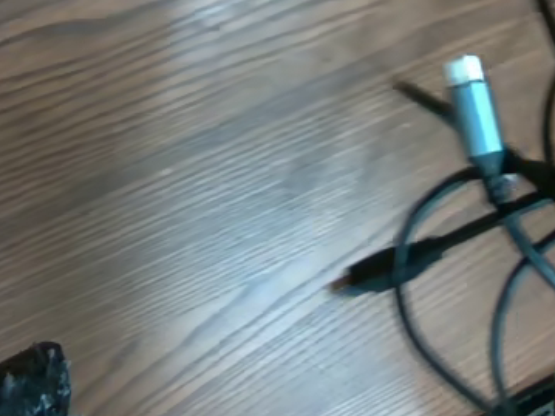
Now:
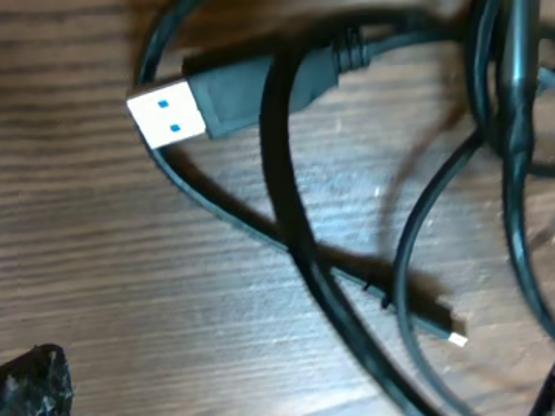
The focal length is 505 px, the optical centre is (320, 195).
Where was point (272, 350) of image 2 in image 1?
[151, 288]
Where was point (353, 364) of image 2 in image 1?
[207, 283]
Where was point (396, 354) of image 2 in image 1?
[231, 268]
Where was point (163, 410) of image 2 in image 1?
[100, 352]
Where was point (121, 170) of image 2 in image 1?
[16, 202]
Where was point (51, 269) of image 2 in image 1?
out of view
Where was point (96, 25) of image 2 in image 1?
out of view
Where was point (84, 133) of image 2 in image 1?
out of view
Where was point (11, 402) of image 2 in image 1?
on the gripper
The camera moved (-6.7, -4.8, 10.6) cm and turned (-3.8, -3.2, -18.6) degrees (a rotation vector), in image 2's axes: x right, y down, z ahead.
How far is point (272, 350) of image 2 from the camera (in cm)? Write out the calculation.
In image 1: (151, 288)
Lens distortion: small
Without the rotation = (151, 288) rotated by (3.8, 3.2, 18.6) degrees = (167, 200)
Disparity in y = 200 − 350 = -150 px
Pixels from centre = 200 − 195 = 5 px
Depth = (focal length × move down − pixels from centre × move ahead) ÷ disparity = (505 × (-4.8) − 5 × 10.6) ÷ (-150) = (-2424 − 53) ÷ (-150) = -2477 ÷ (-150) = 16.5 cm
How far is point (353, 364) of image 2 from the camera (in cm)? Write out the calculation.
In image 1: (207, 283)
Lens distortion: small
Without the rotation = (207, 283) rotated by (3.8, 3.2, 18.6) degrees = (220, 213)
Disparity in y = 213 − 364 = -151 px
Pixels from centre = 213 − 195 = 18 px
Depth = (focal length × move down − pixels from centre × move ahead) ÷ disparity = (505 × (-4.8) − 18 × 10.6) ÷ (-151) = (-2424 − 190.8) ÷ (-151) = -2614.8 ÷ (-151) = 17.3 cm
